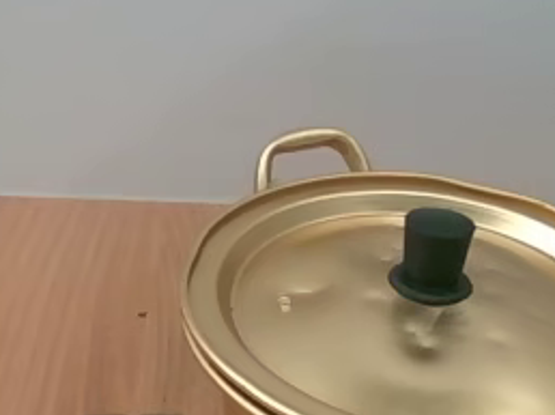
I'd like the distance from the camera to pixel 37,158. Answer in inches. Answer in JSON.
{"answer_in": 18.8}
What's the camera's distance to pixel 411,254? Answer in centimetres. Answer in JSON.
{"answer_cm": 27.7}
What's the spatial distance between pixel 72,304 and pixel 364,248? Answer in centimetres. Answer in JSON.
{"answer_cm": 15.8}
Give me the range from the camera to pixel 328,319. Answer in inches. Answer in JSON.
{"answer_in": 10.7}
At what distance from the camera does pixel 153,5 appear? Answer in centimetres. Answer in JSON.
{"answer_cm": 43.9}
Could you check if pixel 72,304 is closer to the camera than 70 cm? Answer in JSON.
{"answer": true}
